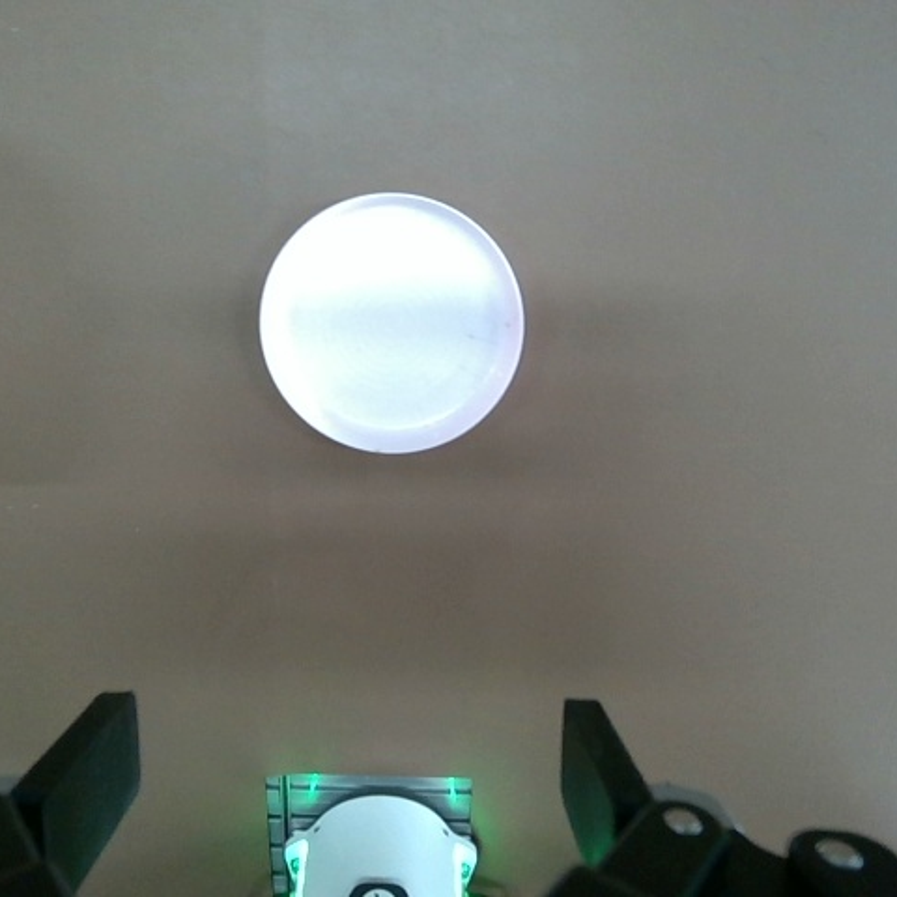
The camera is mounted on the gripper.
Query: Still short of the white plate at (389, 313) after the jaws advance 20 cm straight ahead? Return a boolean.
Result: True
Query: Tool frame: the white plate at (389, 313)'s up/down offset from the tool axis? Roughly is fine. Use a full sentence.
Result: On the wrist cam picture, the white plate at (389, 313) is away from where the fingers aim, vertically, by 12 cm up.
